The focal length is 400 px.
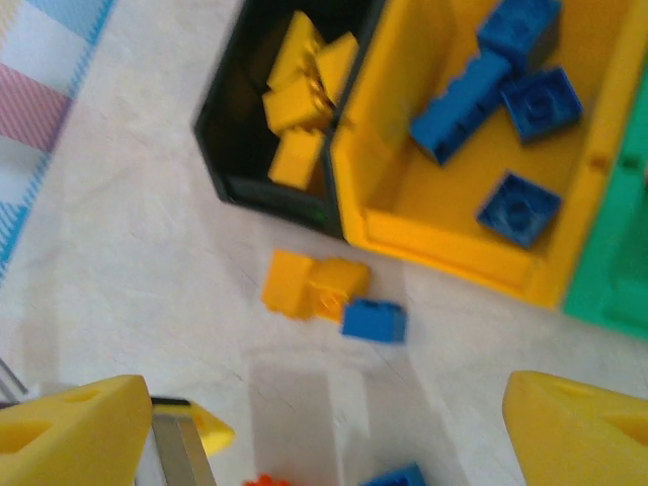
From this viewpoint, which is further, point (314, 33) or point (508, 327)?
point (314, 33)

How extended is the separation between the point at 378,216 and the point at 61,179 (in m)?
0.465

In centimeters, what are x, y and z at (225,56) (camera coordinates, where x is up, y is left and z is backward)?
(13.1, 6.5, -27.5)

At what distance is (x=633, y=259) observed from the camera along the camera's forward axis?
199 millimetres

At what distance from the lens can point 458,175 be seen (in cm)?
25.4

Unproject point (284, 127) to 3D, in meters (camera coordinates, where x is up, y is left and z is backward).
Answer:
(0.087, 0.026, -0.296)

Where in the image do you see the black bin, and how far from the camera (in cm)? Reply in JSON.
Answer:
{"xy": [228, 152], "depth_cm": 29.9}

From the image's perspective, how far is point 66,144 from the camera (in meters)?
0.521

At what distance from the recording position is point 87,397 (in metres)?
0.078

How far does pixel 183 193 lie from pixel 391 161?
223mm

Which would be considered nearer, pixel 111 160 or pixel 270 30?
pixel 270 30

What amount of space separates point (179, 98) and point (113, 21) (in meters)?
0.222

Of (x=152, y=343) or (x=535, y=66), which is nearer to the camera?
(x=535, y=66)

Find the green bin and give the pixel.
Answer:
(618, 274)

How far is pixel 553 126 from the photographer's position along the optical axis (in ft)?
0.706

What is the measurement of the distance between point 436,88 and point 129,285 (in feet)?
1.090

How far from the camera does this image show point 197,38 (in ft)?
1.404

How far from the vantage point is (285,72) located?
30.4 centimetres

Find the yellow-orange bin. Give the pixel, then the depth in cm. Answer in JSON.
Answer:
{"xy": [405, 172], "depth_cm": 26.8}

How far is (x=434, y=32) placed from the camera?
0.245m
